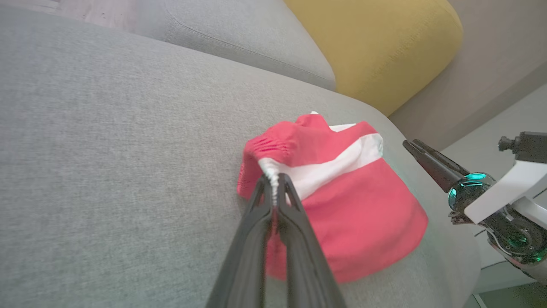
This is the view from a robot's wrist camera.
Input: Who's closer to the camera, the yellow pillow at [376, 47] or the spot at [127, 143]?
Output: the spot at [127, 143]
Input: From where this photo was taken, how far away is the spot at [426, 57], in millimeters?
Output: 641 millimeters
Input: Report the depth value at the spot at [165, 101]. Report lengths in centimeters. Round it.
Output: 20 centimeters
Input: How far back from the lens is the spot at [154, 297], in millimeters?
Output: 119 millimeters
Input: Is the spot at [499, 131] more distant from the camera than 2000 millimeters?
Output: no
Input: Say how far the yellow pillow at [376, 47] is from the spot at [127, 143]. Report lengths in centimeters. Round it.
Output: 75 centimeters
